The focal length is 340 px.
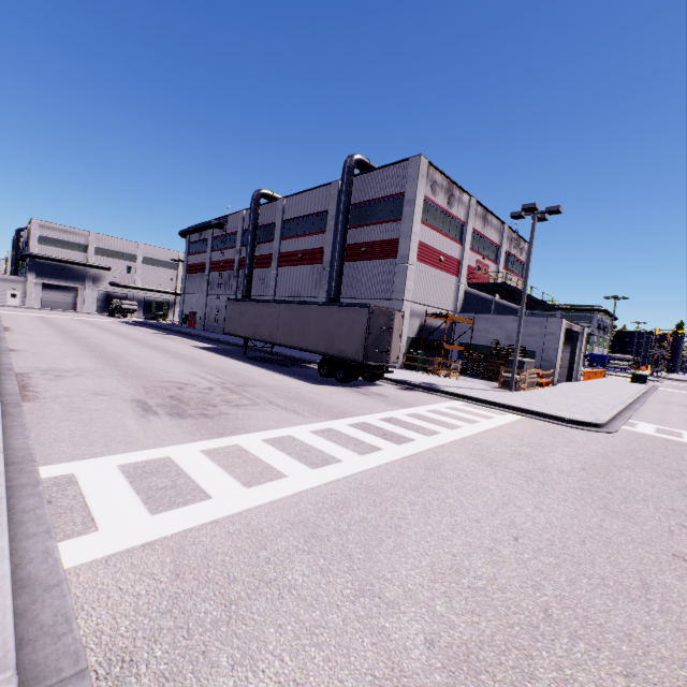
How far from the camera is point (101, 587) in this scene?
3.31 metres

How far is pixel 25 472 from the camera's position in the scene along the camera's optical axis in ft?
16.8

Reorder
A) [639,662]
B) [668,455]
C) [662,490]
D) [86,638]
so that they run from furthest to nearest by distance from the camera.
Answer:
[668,455]
[662,490]
[639,662]
[86,638]

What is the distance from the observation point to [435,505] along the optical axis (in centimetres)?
570

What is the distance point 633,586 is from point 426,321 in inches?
921

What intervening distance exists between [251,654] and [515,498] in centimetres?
523

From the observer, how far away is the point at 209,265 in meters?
46.2

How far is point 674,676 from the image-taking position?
3.05m

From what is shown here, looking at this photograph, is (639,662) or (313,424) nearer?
(639,662)

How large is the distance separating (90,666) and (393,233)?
25.5 meters

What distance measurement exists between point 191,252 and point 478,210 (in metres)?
40.4

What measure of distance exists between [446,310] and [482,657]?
90.0ft

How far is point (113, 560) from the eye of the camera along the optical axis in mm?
3674

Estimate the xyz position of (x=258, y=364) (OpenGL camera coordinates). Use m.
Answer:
(-5.10, -1.25, -20.55)

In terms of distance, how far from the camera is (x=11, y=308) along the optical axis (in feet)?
170

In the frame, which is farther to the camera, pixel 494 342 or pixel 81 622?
pixel 494 342

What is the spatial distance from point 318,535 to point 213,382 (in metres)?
10.4

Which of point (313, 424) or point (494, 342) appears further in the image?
point (494, 342)

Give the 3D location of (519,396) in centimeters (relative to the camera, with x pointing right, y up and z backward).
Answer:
(896, -271, -1753)

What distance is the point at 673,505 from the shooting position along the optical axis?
6.80m

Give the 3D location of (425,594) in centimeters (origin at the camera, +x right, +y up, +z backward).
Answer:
(89, -270, -370)

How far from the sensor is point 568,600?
3848 mm

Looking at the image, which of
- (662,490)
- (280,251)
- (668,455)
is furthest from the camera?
(280,251)
